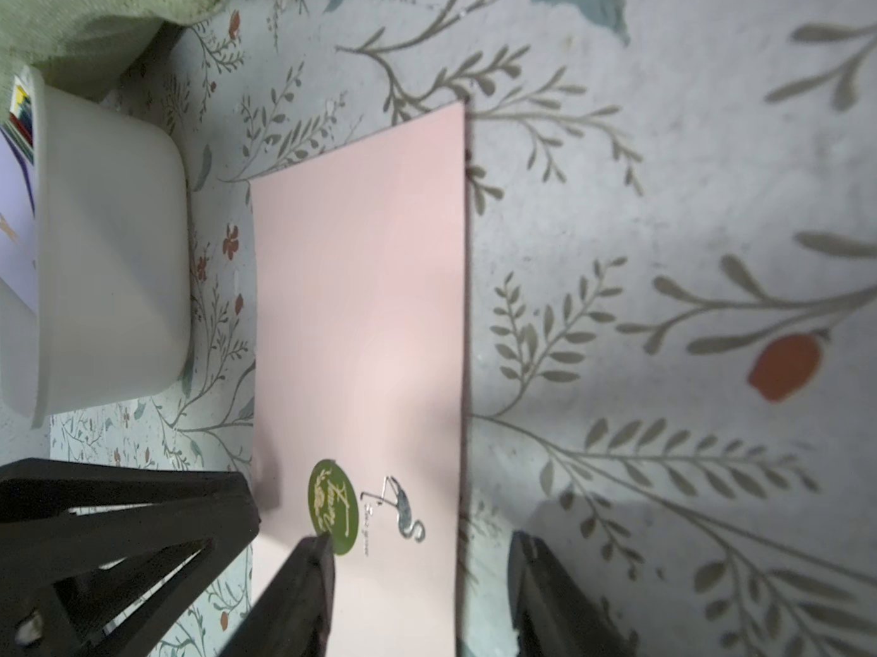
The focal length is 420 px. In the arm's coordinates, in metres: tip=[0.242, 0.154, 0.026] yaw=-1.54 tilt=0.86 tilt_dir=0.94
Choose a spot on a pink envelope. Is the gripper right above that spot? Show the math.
Pink envelope: pixel (363, 213)
Going straight down, the gripper lands at: (472, 535)
Error right in the picture ≈ -0.040 m
Error up in the picture ≈ 0.084 m
Picture right, in the arm's axes = (cos(yaw), sin(yaw)) = (cos(-1.54), sin(-1.54)) = (0.031, -1.000)
Picture up, in the arm's axes = (-sin(yaw), cos(yaw)) = (1.000, 0.031)
Move = error right × picture right + error up × picture up = -0.040 × (0.031, -1.000) + 0.084 × (1.000, 0.031) = (0.083, 0.043) m
Target = tip + move = (0.242, 0.154) + (0.083, 0.043) = (0.325, 0.197) m
Distance to move = √(0.083² + 0.043²) = 0.093 m
Lined up (within 0.02 m)? 0.093 ≥ 0.02, so no
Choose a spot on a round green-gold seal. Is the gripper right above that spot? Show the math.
Round green-gold seal: pixel (330, 490)
Going straight down, the gripper lands at: (472, 535)
Error right in the picture ≈ -0.060 m
Error up in the picture ≈ -0.003 m
Picture right, in the arm's axes = (cos(yaw), sin(yaw)) = (cos(-1.54), sin(-1.54)) = (0.031, -1.000)
Picture up, in the arm's axes = (-sin(yaw), cos(yaw)) = (1.000, 0.031)
Move = error right × picture right + error up × picture up = -0.060 × (0.031, -1.000) + (-0.003) × (1.000, 0.031) = (-0.005, 0.060) m
Target = tip + move = (0.242, 0.154) + (-0.005, 0.060) = (0.237, 0.214) m
Distance to move = √((-0.005)² + 0.060²) = 0.060 m
Lined up (within 0.02 m)? 0.060 ≥ 0.02, so no
